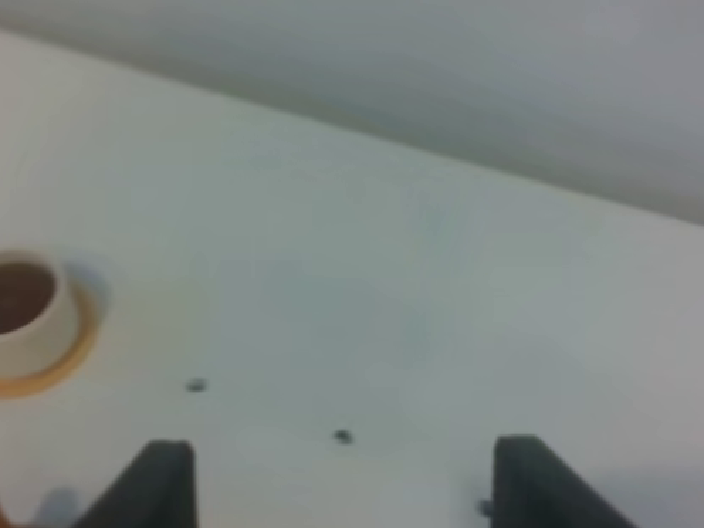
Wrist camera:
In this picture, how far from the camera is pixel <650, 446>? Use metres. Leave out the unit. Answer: 0.410
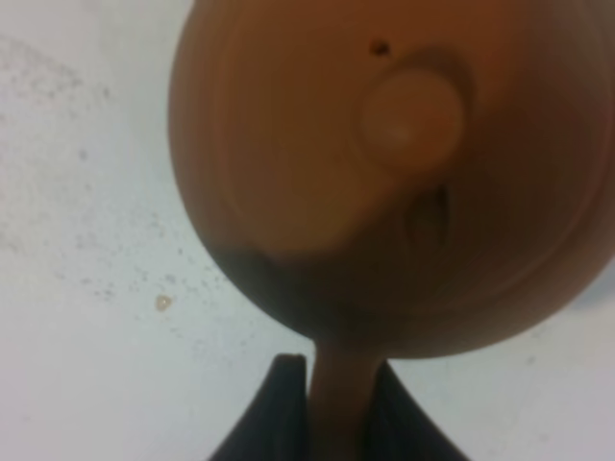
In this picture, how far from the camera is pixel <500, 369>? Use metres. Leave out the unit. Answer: 0.169
